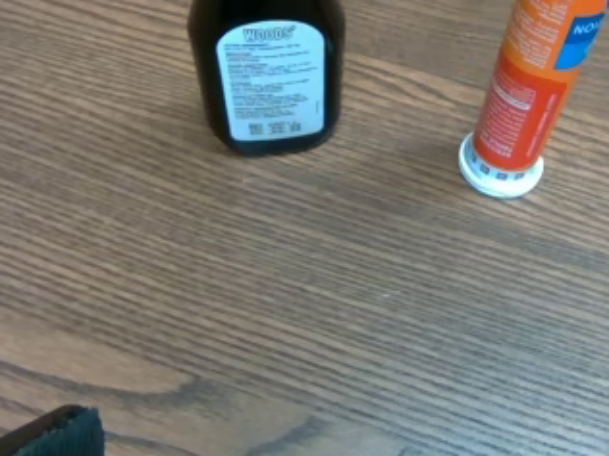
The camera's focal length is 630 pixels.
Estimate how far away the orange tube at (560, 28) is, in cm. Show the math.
Actual span ≈ 2.6 cm
Opposite edges: (514, 9), (593, 42)
Span in pixels = √((593 − 514)² + (42 − 9)²) = 86 px
Distance from the camera = focal length × actual span / span in pixels = 630 × 2.6 / 86 = 19.0 cm
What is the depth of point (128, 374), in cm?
19.4
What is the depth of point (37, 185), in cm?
22.8
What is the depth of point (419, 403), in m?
0.199
